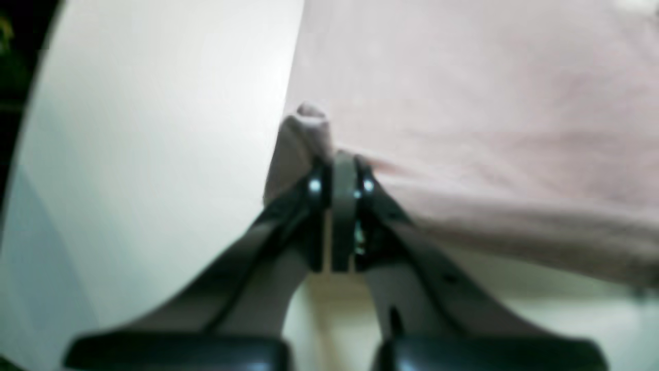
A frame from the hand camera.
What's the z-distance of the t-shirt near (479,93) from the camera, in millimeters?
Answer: 276 millimeters.
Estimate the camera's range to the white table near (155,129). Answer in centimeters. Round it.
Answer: 28 centimeters.
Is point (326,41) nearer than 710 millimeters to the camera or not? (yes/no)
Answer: Yes.
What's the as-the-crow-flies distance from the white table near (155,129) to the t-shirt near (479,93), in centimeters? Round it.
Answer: 32 centimeters.
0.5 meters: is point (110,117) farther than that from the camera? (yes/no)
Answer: No.
